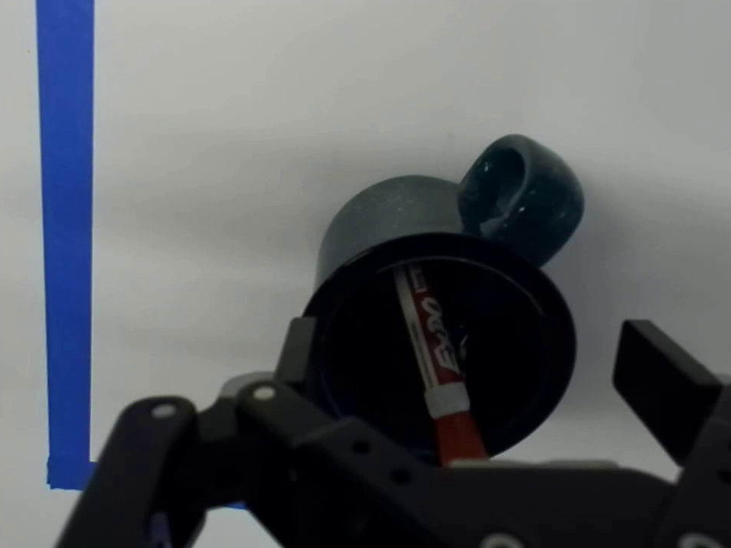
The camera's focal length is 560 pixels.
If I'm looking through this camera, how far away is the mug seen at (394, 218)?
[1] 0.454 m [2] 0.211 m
[2] 0.211 m
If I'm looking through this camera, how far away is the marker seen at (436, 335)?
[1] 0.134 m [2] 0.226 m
[2] 0.226 m
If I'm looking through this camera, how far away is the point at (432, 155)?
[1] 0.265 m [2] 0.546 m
[1] 0.265 m
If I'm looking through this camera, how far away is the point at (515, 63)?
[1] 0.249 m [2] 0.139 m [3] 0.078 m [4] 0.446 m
[1] 0.249 m
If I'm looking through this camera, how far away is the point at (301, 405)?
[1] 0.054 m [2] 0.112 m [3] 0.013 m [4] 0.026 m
[2] 0.112 m
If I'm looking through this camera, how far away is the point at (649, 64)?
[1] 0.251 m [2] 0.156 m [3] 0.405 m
[1] 0.251 m
